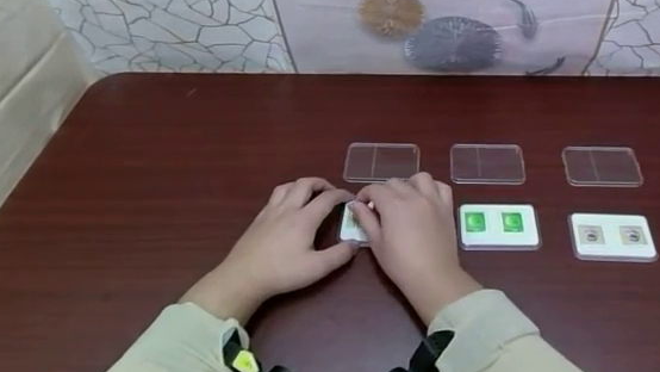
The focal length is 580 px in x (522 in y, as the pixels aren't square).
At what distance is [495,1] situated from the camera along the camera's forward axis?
60.3 centimetres

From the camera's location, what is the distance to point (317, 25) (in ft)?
2.292

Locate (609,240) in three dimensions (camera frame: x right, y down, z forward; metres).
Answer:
(0.277, 0.063, 0.556)

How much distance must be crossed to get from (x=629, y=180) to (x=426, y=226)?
0.838 feet

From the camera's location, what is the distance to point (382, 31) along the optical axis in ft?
2.236

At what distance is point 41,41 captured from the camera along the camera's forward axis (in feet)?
2.404

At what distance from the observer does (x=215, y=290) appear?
0.531 metres

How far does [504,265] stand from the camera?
1.868 feet

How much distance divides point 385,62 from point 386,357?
1.314 feet

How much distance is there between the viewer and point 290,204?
59.3cm

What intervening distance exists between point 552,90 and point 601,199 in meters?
0.206

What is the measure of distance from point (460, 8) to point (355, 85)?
21.5 cm

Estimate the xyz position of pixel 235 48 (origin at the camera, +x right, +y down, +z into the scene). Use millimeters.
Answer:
(-124, -199, 765)

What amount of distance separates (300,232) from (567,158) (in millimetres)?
315

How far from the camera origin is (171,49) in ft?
2.571

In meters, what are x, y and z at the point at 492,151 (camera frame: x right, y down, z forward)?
(0.188, -0.042, 0.658)

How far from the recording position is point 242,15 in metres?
0.700

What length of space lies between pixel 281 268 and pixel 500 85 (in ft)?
1.332
